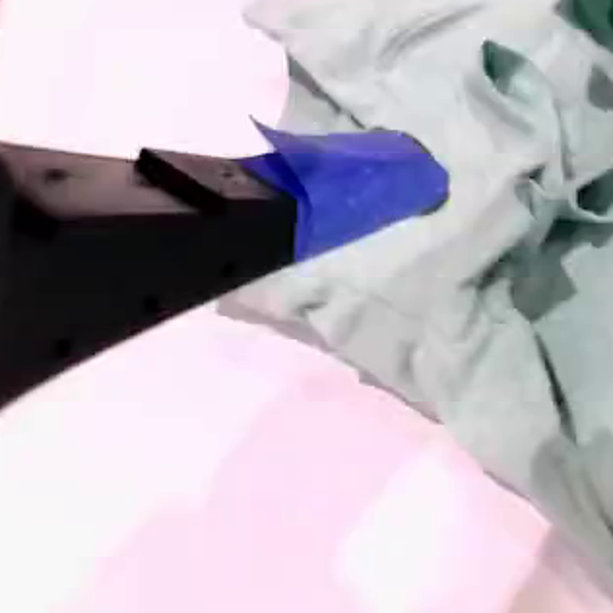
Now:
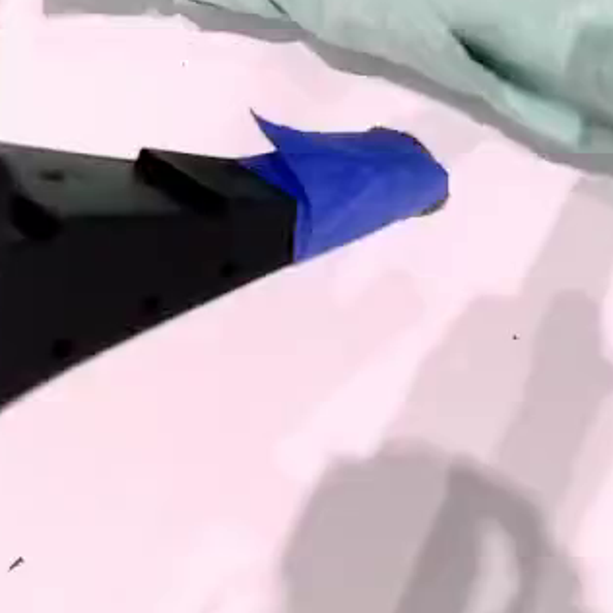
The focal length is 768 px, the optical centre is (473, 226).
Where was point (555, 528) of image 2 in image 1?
out of view
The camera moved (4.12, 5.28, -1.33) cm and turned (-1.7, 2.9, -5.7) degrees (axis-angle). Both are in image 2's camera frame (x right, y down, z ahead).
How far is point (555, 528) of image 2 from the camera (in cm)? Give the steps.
Match in image 1: out of view, so can't triangulate
Depth by eye ~ 10.7 cm
